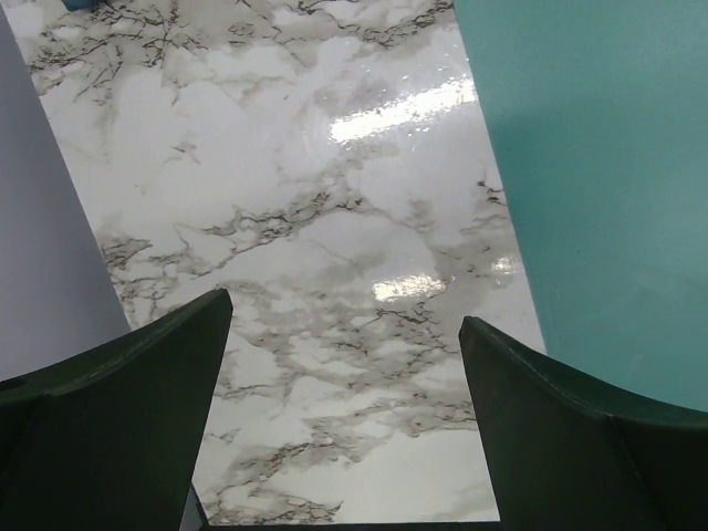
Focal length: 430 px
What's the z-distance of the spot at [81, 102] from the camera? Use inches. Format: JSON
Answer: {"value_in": 10}
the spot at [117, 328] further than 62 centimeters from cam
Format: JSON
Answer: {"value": false}
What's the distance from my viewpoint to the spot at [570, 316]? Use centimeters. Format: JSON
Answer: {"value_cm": 24}
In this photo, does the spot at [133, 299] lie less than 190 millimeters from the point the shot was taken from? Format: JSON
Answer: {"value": false}
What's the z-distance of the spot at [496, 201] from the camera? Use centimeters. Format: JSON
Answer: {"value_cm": 23}
